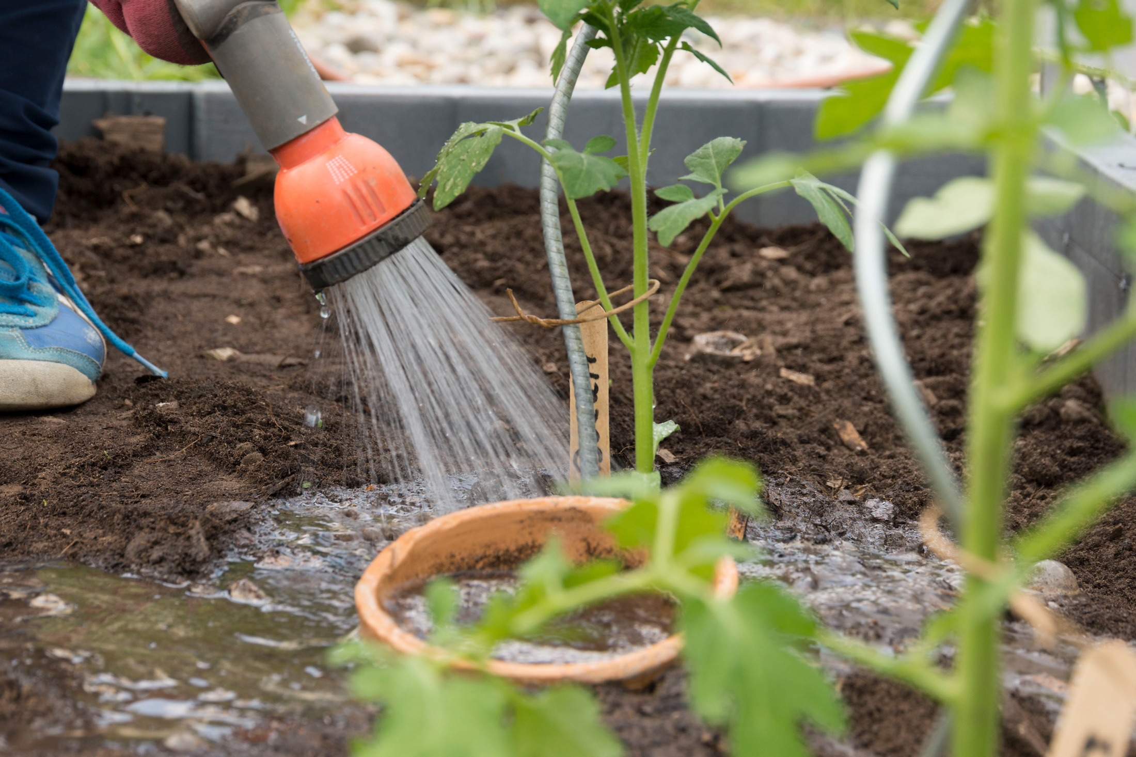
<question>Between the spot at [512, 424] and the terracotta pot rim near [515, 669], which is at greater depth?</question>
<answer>The spot at [512, 424].</answer>
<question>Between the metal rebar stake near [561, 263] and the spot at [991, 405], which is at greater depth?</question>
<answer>The metal rebar stake near [561, 263].</answer>
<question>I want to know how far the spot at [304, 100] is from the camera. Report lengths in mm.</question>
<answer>The camera is 839 millimeters from the spot at [304, 100].</answer>
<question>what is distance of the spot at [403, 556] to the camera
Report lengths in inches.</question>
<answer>The camera is 27.6 inches from the spot at [403, 556].</answer>
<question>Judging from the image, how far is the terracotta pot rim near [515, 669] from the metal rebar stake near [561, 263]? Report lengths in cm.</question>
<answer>About 26.5 centimeters.</answer>
